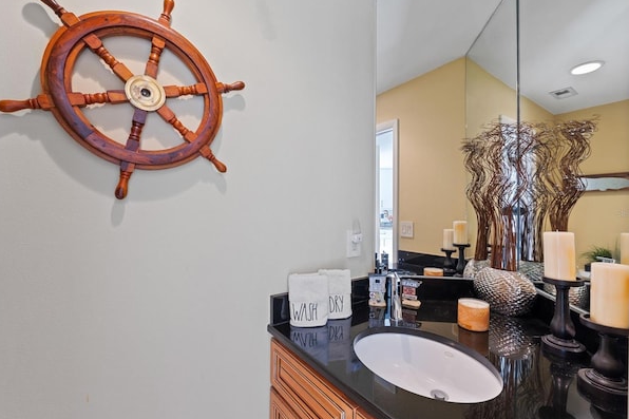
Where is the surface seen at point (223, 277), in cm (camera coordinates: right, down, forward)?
(-32, 24, 105)

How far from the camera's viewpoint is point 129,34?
35.1 inches

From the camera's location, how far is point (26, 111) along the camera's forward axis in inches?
31.0

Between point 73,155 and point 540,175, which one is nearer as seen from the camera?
point 73,155

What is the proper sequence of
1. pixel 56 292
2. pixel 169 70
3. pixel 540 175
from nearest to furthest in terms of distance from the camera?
pixel 56 292
pixel 169 70
pixel 540 175

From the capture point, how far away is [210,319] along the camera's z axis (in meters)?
1.03

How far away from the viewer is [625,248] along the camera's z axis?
83 centimetres

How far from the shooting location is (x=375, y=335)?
1097mm

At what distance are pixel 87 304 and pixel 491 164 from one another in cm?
154

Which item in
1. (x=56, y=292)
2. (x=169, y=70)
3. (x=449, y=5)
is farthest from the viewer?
(x=449, y=5)

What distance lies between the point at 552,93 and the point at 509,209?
1.48 ft

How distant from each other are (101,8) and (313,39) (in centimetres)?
74

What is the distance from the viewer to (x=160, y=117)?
949mm

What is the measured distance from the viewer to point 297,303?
1.13 m

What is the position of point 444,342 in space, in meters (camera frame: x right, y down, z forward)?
(0.44, 0.45, 1.01)

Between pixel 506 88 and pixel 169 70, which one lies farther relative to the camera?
pixel 506 88

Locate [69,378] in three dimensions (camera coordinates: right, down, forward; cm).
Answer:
(-68, 47, 83)

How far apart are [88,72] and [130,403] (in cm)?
98

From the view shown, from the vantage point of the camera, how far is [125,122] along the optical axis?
0.89 metres

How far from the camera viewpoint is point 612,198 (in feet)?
2.89

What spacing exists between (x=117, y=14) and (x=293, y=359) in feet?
3.83

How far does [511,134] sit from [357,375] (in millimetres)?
1117

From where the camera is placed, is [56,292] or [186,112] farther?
[186,112]
